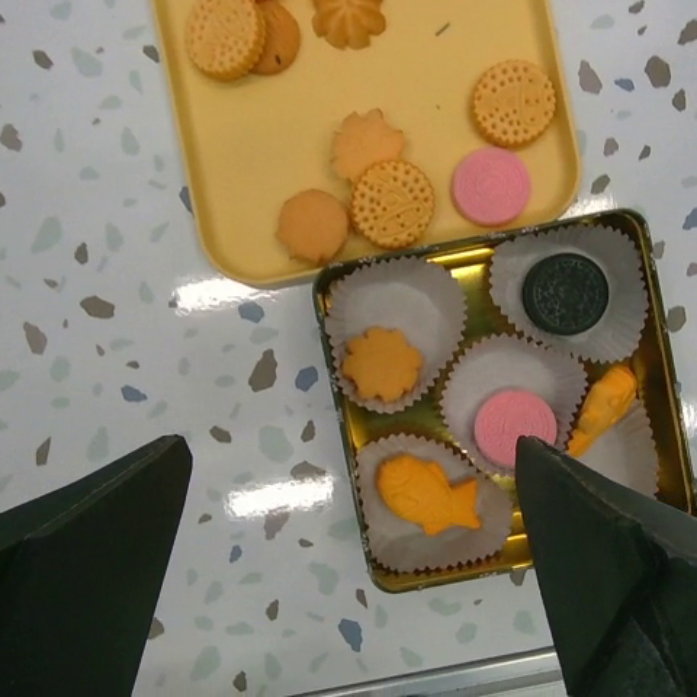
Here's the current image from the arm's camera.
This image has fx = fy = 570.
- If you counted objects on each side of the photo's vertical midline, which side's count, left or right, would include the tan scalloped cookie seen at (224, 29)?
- left
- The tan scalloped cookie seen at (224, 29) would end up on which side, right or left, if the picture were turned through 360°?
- left
